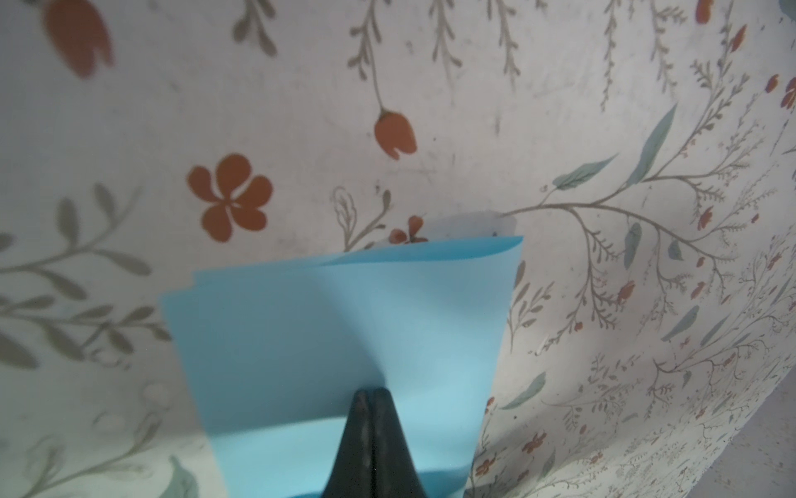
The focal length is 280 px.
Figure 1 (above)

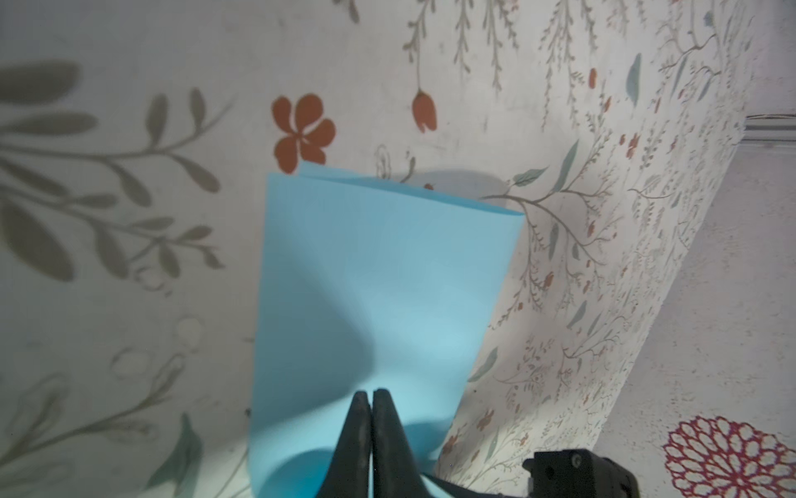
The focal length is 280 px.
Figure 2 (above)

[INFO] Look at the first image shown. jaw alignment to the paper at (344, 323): left: 0.8 cm; up: 3.4 cm
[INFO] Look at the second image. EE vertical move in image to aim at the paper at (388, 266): up
